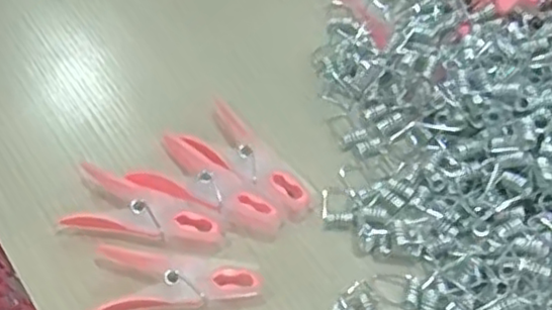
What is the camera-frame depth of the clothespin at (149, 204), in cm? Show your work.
Opposite edges: (61, 218), (223, 241)
True span across the view ≈ 8.0 cm
Span in pixels = √((223 − 61)² + (241 − 218)²) = 164 px
Focal length ≈ 690 px
Depth = focal length × true span ÷ span in pixels = 690 × 8.0 ÷ 164 = 33.7 cm
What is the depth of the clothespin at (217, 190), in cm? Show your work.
Opposite edges: (164, 135), (274, 235)
True span across the view ≈ 7.4 cm
Span in pixels = √((274 − 164)² + (235 − 135)²) = 149 px
Depth = focal length × true span ÷ span in pixels = 690 × 7.4 ÷ 149 = 34.3 cm
